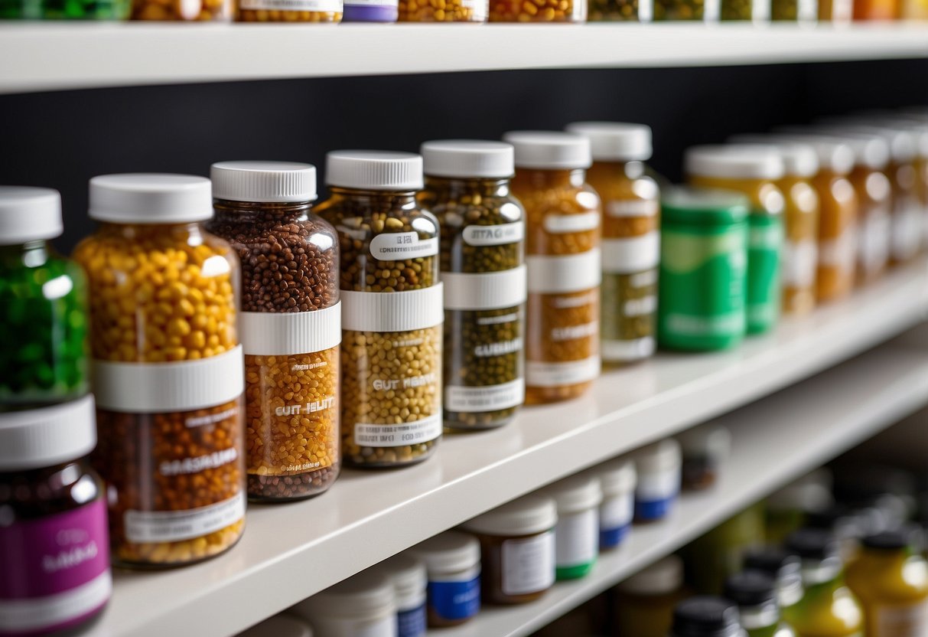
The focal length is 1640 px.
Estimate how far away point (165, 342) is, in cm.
64.1
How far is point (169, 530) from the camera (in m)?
0.654
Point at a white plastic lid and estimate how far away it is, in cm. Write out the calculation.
Position in the image: (151, 197)
Opposite edges: (90, 197), (212, 199)
Size in pixels = sqrt((212 - 90)**2 + (199 - 197)**2) = 122 px
True size ~ 4.8 cm
Distance = focal length * true size / size in pixels = 1640 * 4.8 / 122 = 64.5 cm
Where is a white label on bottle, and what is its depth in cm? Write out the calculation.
Position in the image: (183, 522)
Opposite edges: (125, 531), (244, 511)
Size in pixels = sqrt((244 - 125)**2 + (531 - 511)**2) = 121 px
True size ~ 4.8 cm
Distance = focal length * true size / size in pixels = 1640 * 4.8 / 121 = 65.1 cm
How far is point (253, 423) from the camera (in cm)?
70.4
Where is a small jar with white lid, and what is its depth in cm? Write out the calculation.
Position in the image: (516, 550)
Opposite edges: (506, 603), (527, 495)
Size in pixels = sqrt((527 - 506)**2 + (603 - 495)**2) = 110 px
True size ~ 5.7 cm
Distance = focal length * true size / size in pixels = 1640 * 5.7 / 110 = 85.0 cm
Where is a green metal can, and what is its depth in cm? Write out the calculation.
Position in the image: (702, 269)
Opposite edges: (698, 349), (706, 190)
Size in pixels = sqrt((706 - 698)**2 + (349 - 190)**2) = 159 px
True size ~ 9.4 cm
Distance = focal length * true size / size in pixels = 1640 * 9.4 / 159 = 97.0 cm
